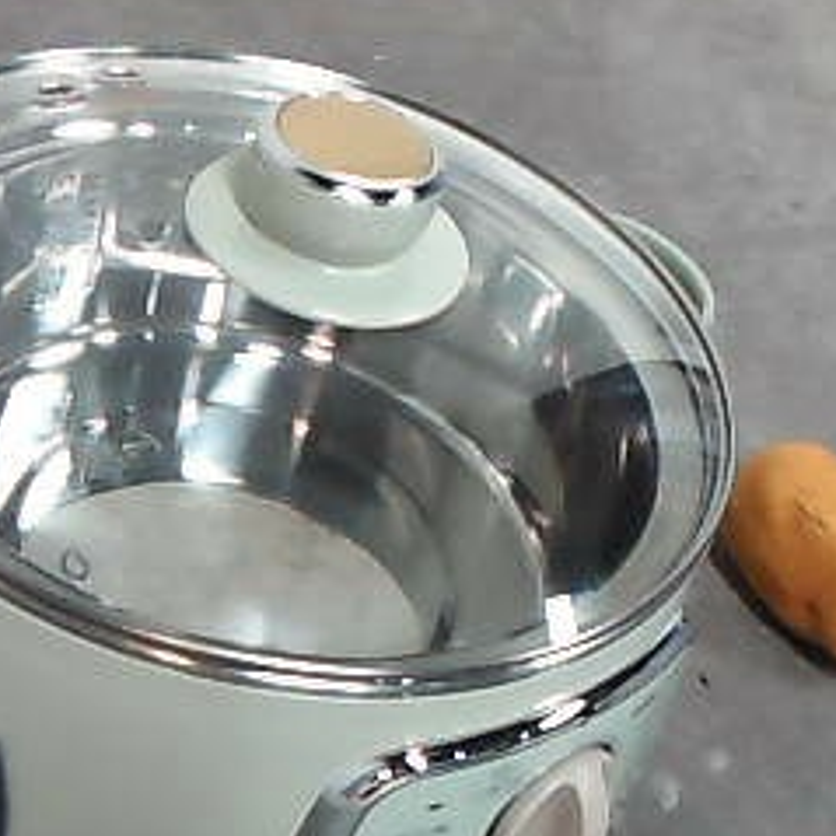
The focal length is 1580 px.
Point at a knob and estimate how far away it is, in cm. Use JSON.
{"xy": [550, 830], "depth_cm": 37.8}
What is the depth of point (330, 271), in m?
0.375
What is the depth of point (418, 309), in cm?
38.2
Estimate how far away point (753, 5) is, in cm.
101.2
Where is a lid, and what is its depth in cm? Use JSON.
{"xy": [229, 358], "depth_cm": 49.6}
